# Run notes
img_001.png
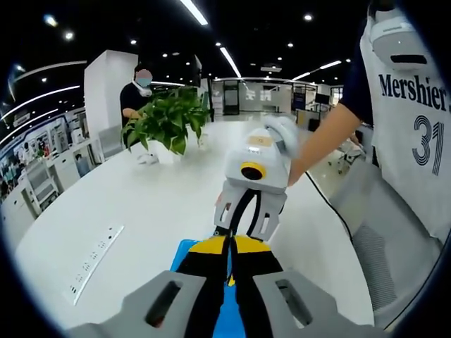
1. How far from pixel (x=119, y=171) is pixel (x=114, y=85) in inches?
110.9 in
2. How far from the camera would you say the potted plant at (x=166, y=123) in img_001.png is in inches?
20.4 in
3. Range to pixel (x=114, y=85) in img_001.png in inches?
78.8 in
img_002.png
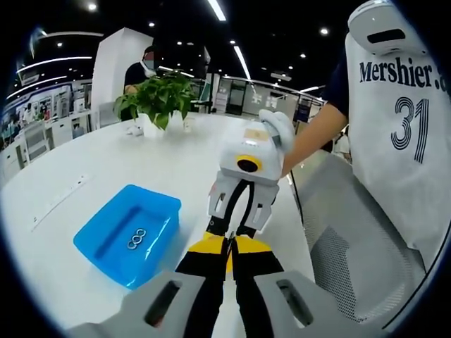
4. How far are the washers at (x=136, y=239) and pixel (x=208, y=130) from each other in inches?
32.7 in
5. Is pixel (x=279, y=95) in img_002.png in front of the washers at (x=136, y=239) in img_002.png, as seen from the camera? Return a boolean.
false
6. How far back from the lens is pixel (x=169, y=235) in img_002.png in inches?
8.0 in
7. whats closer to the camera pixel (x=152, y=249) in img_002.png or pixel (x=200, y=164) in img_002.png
pixel (x=152, y=249) in img_002.png
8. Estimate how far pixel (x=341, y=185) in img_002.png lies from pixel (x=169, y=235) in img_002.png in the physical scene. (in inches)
14.8 in
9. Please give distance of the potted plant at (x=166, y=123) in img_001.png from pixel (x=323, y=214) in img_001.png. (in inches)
24.0 in
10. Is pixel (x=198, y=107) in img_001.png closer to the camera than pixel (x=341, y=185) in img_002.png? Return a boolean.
false
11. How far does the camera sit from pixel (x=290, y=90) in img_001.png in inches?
202.9 in
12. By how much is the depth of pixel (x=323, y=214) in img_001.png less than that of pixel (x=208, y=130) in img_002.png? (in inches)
23.9 in
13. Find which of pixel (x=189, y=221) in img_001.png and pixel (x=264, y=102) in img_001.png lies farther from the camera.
pixel (x=264, y=102) in img_001.png
